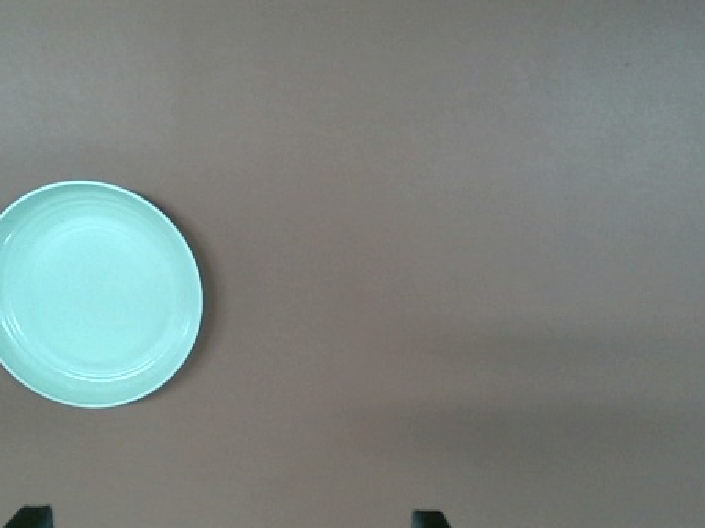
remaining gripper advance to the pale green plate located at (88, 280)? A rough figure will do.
15 inches.

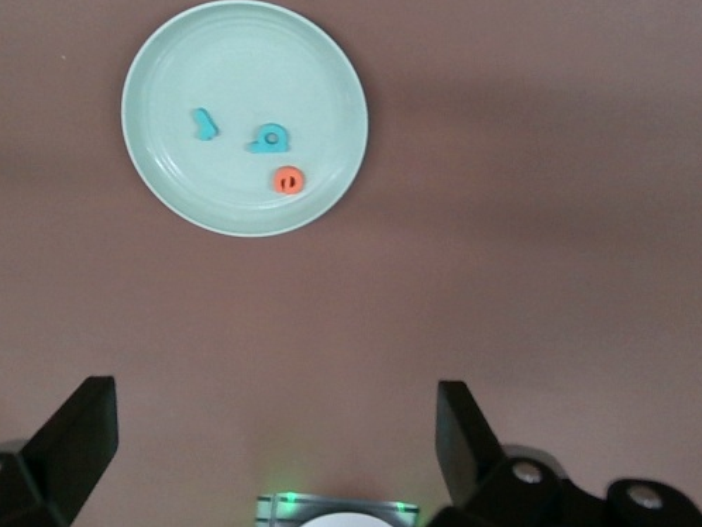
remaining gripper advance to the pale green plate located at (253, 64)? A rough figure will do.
12 inches.

